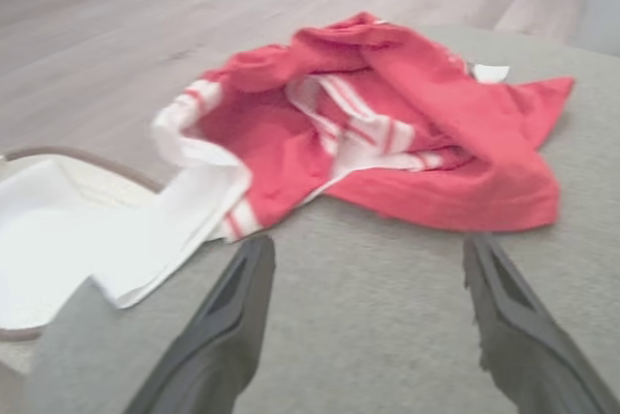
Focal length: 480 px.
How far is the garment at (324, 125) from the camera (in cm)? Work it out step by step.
Actual size ≈ 23.6 cm
Edge pixels: (152, 132), (557, 117)
Apparent size = sqrt((557 - 152)^2 + (132 - 117)^2) = 405 px
Depth = focal length * actual size / apparent size = 480 * 23.6 / 405 = 28.0 cm
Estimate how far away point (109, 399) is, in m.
0.19
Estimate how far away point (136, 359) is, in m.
0.20
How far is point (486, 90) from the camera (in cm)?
26.2
